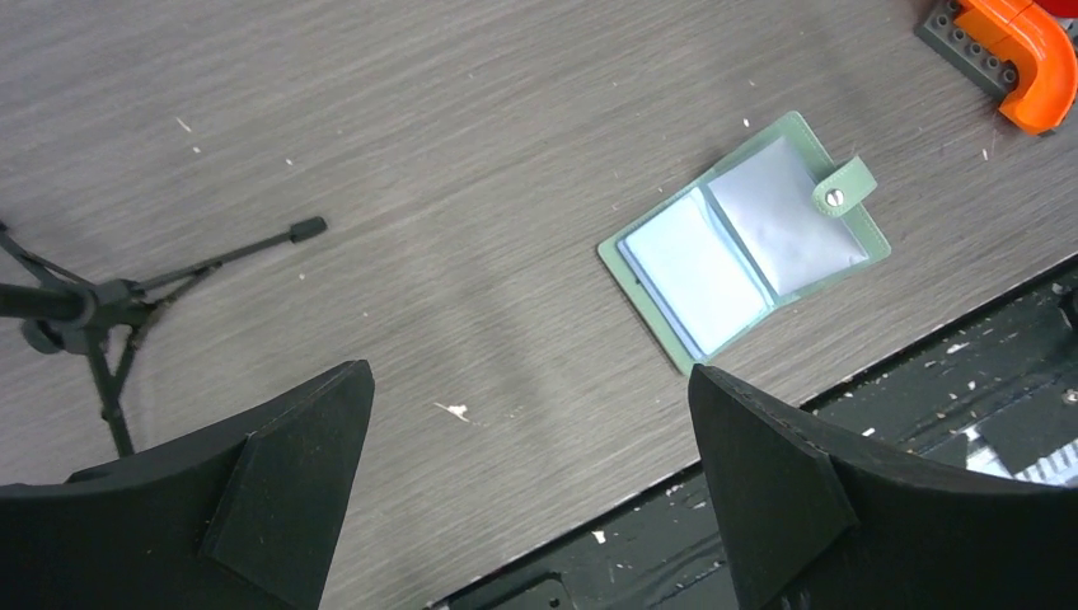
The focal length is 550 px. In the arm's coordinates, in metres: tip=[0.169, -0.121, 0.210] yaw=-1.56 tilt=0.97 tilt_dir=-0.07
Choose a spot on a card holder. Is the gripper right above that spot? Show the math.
Card holder: pixel (762, 234)
Where the gripper would land: (494, 364)
Offset right in the image ≈ 0.170 m
Offset up in the image ≈ 0.083 m
Image right, in the arm's axes = (cos(yaw), sin(yaw)) = (cos(-1.56), sin(-1.56)) = (0.011, -1.000)
Image up, in the arm's axes = (-sin(yaw), cos(yaw)) = (1.000, 0.011)
Move = offset right × image right + offset up × image up = 0.170 × (0.011, -1.000) + 0.083 × (1.000, 0.011) = (0.085, -0.169) m
Goal = tip + move = (0.169, -0.121) + (0.085, -0.169) = (0.254, -0.290) m
Distance to move = √(0.085² + (-0.169)²) = 0.189 m
Lined up (within 0.02 m)? 0.189 ≥ 0.02, so no
